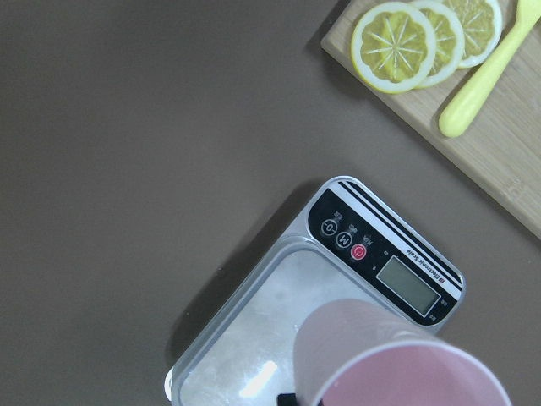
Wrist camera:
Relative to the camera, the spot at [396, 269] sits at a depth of 29 centimeters.
